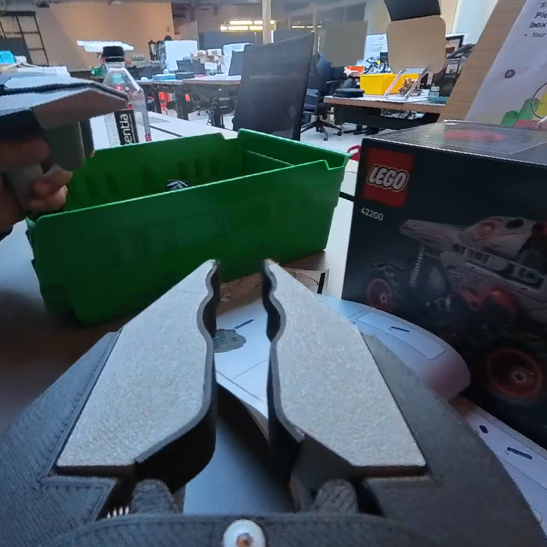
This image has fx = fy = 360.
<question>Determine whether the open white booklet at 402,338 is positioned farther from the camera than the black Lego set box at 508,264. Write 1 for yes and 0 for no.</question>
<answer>1</answer>
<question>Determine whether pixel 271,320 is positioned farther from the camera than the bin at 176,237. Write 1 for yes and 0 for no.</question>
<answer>0</answer>
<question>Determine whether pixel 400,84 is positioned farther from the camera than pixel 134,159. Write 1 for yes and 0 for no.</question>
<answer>1</answer>
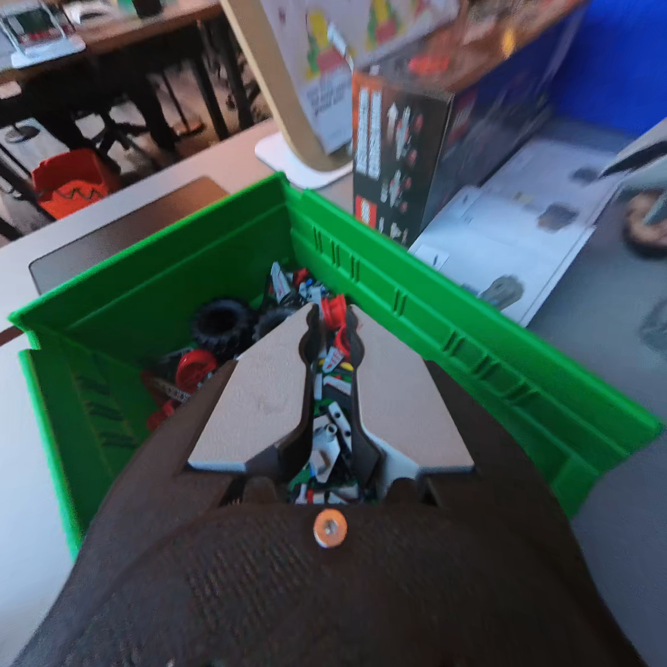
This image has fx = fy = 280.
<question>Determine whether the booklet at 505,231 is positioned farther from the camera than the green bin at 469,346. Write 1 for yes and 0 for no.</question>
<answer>1</answer>
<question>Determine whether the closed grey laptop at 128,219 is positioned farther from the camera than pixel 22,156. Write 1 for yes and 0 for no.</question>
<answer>0</answer>
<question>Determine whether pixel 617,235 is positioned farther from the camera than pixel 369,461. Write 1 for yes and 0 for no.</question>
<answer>1</answer>
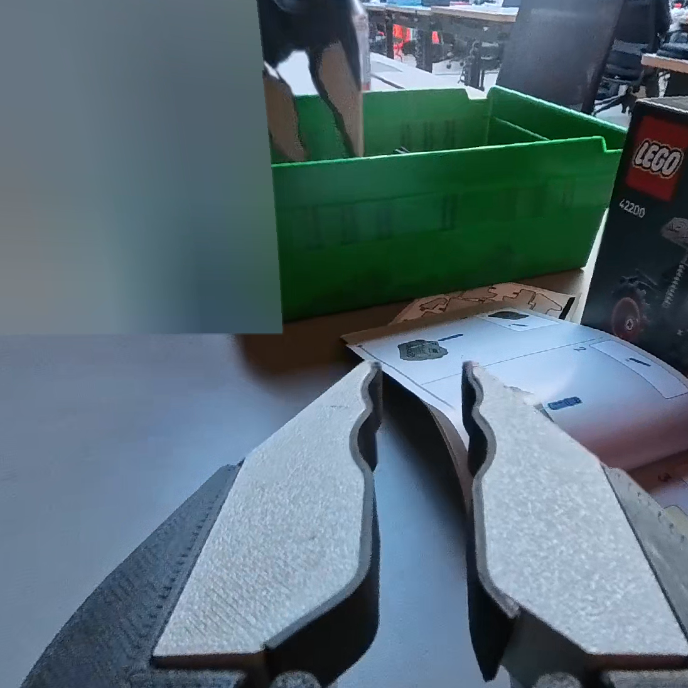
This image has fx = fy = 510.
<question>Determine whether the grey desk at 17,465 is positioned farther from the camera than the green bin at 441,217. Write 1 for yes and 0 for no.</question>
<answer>0</answer>
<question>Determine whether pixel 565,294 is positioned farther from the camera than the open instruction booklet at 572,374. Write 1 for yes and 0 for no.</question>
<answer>1</answer>
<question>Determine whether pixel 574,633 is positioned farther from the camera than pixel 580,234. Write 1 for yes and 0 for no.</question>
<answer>0</answer>
